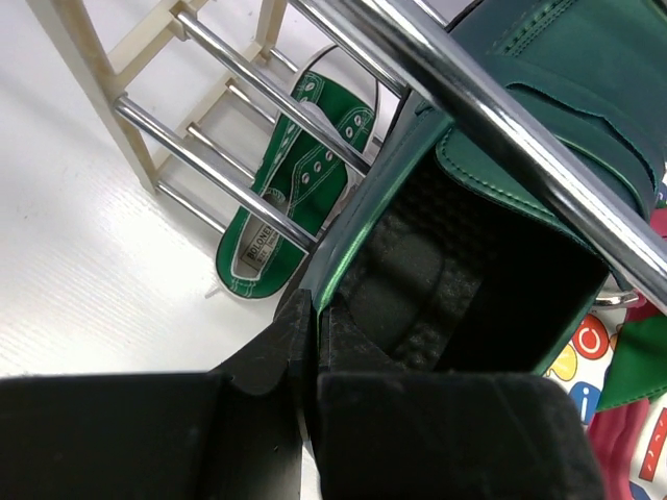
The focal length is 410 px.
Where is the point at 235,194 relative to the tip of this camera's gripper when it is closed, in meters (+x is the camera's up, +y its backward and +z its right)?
(0.048, -0.064, -0.047)

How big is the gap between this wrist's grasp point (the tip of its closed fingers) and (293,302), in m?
0.024

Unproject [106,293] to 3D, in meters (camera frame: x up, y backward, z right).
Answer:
(-0.033, -0.357, -0.203)

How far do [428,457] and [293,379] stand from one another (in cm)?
5.2

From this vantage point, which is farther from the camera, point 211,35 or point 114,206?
point 114,206

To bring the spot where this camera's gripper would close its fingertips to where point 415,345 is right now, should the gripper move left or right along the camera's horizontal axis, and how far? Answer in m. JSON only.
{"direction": "right", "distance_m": 0.040}

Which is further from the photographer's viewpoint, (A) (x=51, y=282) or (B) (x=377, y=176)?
(A) (x=51, y=282)

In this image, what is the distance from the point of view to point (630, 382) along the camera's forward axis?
223 millimetres

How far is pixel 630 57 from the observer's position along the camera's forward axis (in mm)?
149

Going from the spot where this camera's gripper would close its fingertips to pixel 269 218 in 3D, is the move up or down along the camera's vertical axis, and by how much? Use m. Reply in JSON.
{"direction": "up", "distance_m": 0.036}

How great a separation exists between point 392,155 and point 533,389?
11.0 cm

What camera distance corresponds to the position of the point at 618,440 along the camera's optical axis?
0.772 feet

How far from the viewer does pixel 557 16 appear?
5.87 inches

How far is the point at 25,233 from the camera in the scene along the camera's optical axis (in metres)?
0.342

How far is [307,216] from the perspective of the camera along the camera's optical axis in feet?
1.141

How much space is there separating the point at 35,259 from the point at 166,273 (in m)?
0.104

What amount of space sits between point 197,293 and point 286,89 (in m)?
0.218

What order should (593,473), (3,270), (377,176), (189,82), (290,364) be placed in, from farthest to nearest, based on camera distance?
(189,82) > (3,270) > (377,176) > (290,364) > (593,473)

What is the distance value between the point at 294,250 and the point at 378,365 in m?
0.265

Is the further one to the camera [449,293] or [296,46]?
[296,46]

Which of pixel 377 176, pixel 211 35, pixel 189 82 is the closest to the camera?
pixel 377 176

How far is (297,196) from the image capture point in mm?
332

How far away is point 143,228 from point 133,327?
8.9 cm

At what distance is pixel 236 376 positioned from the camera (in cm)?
7.4

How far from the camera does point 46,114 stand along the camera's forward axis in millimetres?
355

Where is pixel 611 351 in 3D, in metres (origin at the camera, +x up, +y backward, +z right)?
(-0.055, -0.230, 0.157)

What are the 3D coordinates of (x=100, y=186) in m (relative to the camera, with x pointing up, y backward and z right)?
(0.062, -0.363, -0.212)
